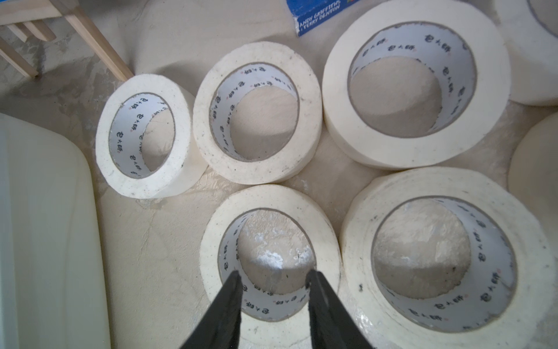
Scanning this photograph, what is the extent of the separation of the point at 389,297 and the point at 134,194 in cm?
23.3

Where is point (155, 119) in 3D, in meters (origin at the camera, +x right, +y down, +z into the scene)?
(-0.145, -0.059, 0.236)

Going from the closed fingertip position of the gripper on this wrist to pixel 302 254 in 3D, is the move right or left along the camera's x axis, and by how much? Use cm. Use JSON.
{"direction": "right", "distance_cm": 2.4}

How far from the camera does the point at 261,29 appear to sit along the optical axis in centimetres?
21.0

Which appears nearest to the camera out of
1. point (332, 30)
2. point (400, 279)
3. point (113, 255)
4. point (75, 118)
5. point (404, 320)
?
point (404, 320)

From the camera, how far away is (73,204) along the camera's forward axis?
0.21 m

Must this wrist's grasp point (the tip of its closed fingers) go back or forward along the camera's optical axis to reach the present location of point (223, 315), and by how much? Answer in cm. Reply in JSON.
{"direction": "back", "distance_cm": 2.8}

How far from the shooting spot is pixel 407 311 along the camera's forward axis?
0.443 feet

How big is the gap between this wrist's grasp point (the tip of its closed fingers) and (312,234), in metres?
0.06

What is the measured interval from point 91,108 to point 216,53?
191 mm

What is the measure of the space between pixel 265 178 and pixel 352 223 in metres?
0.07

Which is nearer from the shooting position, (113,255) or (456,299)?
(456,299)

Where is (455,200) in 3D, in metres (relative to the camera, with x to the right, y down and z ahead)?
(0.119, 0.017, 0.129)

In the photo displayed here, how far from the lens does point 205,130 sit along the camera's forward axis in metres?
0.18

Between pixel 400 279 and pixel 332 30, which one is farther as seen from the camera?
pixel 332 30

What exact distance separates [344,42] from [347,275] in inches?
6.39

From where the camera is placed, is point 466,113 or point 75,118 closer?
point 466,113

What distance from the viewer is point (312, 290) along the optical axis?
3.50 inches

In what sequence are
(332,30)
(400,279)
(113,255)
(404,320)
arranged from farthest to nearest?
(113,255)
(332,30)
(400,279)
(404,320)

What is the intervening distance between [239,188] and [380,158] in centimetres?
13.1

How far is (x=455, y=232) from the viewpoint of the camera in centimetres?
15.6

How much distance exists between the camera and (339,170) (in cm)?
18.1

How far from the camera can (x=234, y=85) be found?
188 millimetres

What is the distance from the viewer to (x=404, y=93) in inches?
6.76

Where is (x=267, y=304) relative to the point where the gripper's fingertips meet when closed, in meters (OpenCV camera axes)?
(-0.007, 0.056, 0.075)

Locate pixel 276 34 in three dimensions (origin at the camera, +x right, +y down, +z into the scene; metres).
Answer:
(0.001, -0.135, 0.206)

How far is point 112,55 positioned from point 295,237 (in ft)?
0.90
